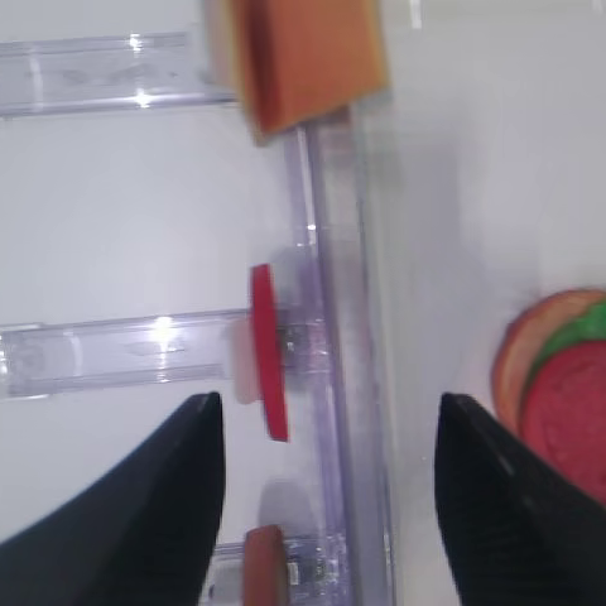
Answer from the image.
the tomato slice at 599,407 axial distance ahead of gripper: 6 inches
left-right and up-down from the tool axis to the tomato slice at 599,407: Right by 5 inches; down by 4 inches
